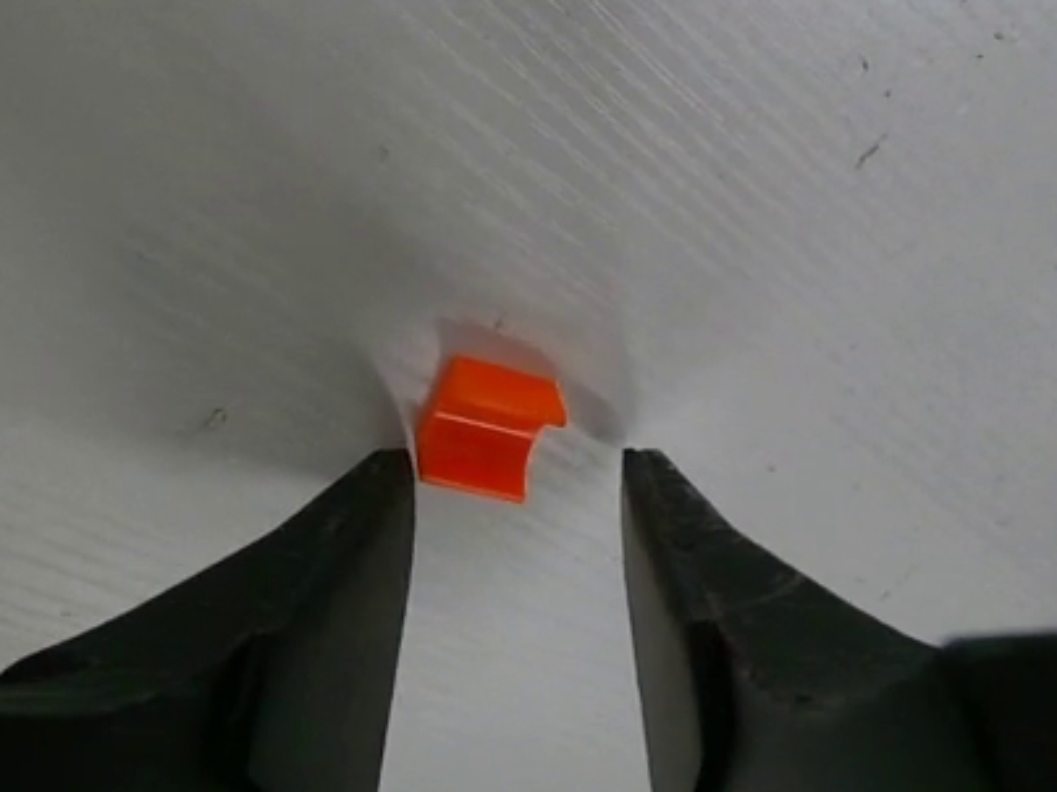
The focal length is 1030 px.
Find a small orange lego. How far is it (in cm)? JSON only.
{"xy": [486, 410], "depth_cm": 14.1}
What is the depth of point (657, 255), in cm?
13.7
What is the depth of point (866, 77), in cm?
12.8
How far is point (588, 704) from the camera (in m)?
0.189
